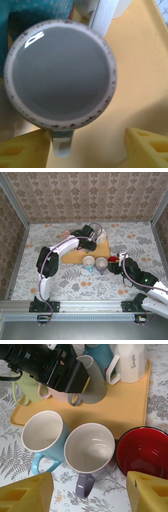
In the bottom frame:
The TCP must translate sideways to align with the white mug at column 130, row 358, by 9.9cm to the right.
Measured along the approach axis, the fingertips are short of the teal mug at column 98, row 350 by 31.7cm.
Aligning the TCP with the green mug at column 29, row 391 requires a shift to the left.
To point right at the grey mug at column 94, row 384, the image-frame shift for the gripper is up.
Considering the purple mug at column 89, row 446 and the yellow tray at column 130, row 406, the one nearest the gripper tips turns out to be the purple mug.
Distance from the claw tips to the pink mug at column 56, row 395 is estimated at 33.6cm.
